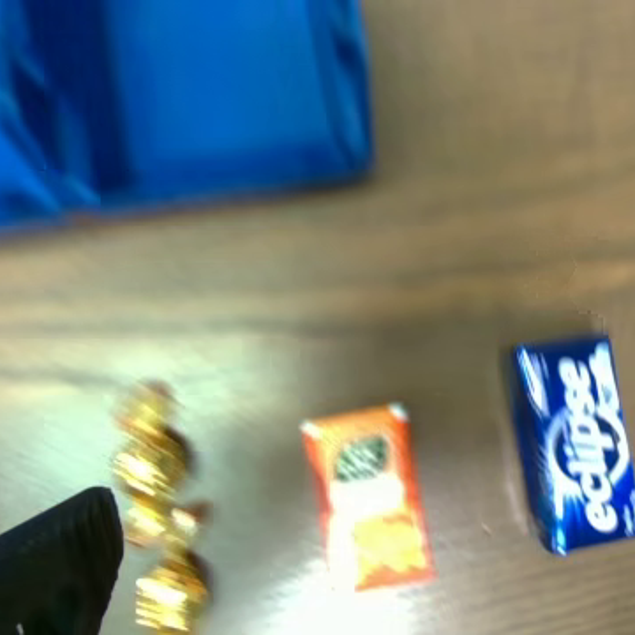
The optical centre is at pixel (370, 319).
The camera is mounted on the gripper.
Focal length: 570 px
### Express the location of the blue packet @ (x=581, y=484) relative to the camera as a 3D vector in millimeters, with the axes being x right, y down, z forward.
(78, 61, 212)

